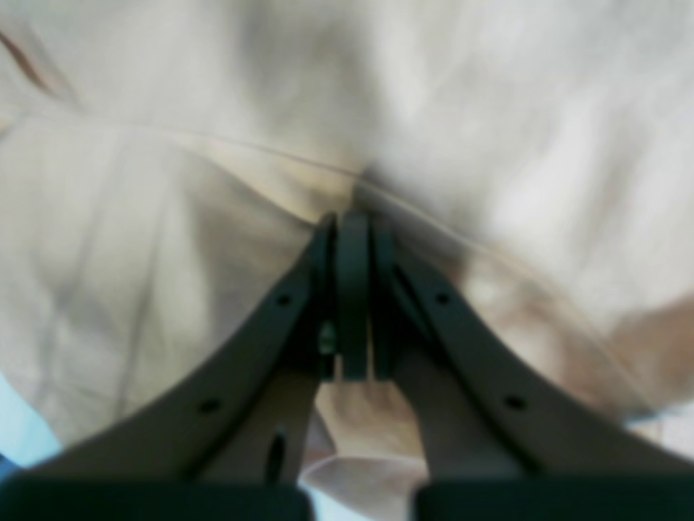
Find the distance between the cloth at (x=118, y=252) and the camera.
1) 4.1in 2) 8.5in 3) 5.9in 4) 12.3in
3
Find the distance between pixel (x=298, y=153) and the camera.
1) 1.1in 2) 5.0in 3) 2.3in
2
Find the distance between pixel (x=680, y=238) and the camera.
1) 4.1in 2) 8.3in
1
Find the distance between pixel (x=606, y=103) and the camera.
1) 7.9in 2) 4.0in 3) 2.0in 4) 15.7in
2
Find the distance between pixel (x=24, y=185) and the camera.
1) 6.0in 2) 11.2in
1
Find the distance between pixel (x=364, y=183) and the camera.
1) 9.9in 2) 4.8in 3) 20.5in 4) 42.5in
2
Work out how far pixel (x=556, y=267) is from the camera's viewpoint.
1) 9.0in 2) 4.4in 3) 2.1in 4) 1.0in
2
